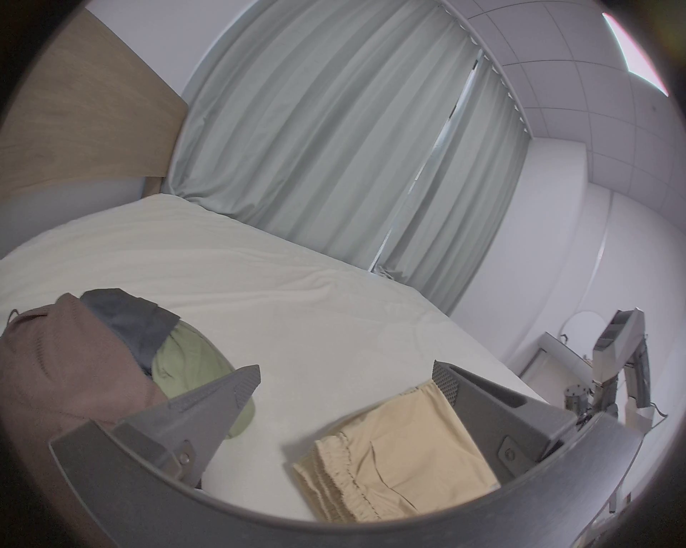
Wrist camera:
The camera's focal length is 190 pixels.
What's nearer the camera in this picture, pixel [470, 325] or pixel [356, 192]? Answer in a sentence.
In the depth comparison of pixel [470, 325] and pixel [356, 192], the closer one is pixel [356, 192].
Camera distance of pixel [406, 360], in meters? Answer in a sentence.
Pixel [406, 360] lies at roughly 0.46 m from the camera.
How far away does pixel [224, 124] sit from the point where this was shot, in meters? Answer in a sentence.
The scene depth at pixel [224, 124] is 0.68 m.
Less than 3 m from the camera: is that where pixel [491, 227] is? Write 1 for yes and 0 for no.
1
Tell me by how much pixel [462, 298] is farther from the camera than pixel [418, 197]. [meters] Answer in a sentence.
The depth offset of pixel [462, 298] relative to pixel [418, 197] is 0.71 m.
